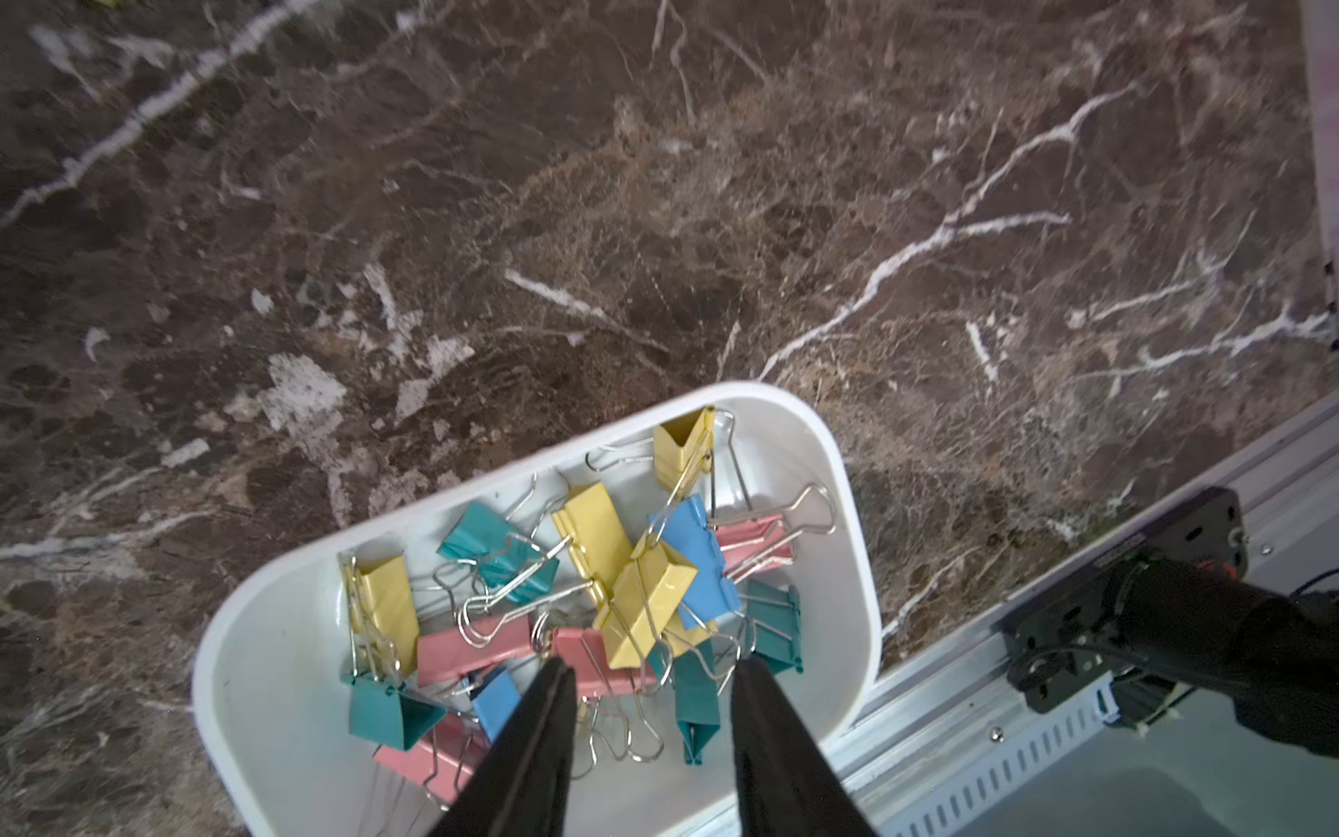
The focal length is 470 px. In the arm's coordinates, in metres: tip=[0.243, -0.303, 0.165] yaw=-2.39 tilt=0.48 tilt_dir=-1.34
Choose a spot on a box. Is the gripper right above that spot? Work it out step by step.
Box: pixel (276, 651)
Where the gripper would land: (586, 517)
Error right in the image: about -0.120 m
Error up in the image: about -0.038 m
Image right, in the arm's axes = (cos(yaw), sin(yaw)) = (cos(-2.39), sin(-2.39)) = (-0.731, -0.683)
Image up, in the arm's axes = (-sin(yaw), cos(yaw)) = (0.683, -0.731)
Move = error right * image right + error up * image up = -0.120 * (-0.731, -0.683) + (-0.038) * (0.683, -0.731) = (0.062, 0.110) m
Target = tip + move = (0.243, -0.303) + (0.062, 0.110) = (0.305, -0.193) m
Distance to move = sqrt(0.062^2 + 0.110^2) = 0.126 m
Lined up (within 0.02 m)? 0.126 >= 0.02, so no
